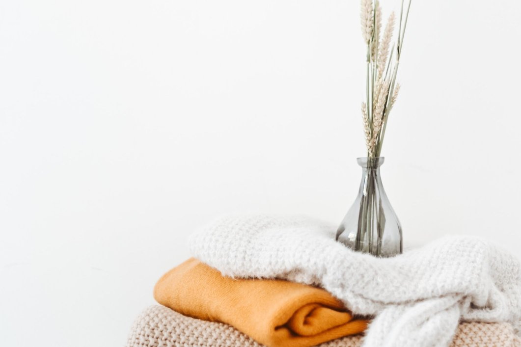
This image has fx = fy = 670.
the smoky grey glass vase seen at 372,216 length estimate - 130 mm.
